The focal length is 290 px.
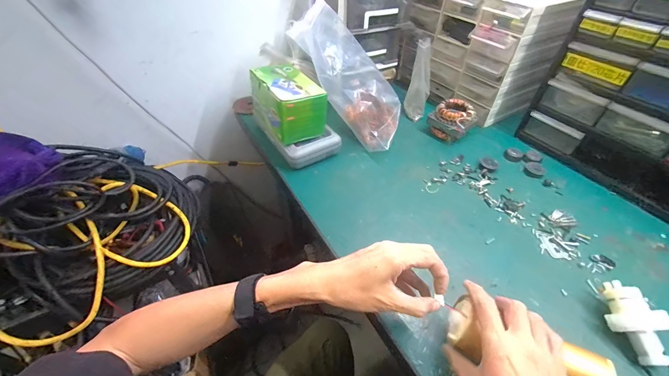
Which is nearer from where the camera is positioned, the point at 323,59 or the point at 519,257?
the point at 519,257

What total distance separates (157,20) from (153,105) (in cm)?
22.3

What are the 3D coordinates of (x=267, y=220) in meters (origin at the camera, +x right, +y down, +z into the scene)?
(-0.261, 0.126, 1.122)

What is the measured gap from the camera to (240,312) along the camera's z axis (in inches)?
12.20

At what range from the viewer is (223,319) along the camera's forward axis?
31.4 cm

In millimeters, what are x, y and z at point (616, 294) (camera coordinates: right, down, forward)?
(377, 142, 383)

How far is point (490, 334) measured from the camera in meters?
0.287

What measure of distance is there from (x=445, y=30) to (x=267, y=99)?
0.491 meters

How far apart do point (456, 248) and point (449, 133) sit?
29.2cm

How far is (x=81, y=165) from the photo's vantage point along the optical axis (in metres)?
0.561

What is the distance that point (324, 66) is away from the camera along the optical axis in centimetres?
55.5

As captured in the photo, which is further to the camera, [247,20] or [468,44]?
[247,20]

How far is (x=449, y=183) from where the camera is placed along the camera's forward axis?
23.08 inches

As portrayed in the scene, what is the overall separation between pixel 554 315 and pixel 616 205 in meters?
0.312

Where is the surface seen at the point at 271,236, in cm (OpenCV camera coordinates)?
(-25.2, 19.2, 114.0)

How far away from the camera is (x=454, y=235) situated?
1.635ft

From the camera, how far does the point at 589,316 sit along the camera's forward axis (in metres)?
0.400

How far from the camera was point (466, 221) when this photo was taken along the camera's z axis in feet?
1.698

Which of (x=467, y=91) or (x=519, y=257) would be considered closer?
(x=519, y=257)

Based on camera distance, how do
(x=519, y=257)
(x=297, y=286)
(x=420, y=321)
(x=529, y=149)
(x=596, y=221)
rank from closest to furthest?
(x=297, y=286) → (x=420, y=321) → (x=519, y=257) → (x=596, y=221) → (x=529, y=149)

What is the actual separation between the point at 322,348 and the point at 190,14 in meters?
0.871

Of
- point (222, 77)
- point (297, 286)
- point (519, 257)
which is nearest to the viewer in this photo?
point (297, 286)

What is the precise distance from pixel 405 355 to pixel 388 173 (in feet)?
1.128
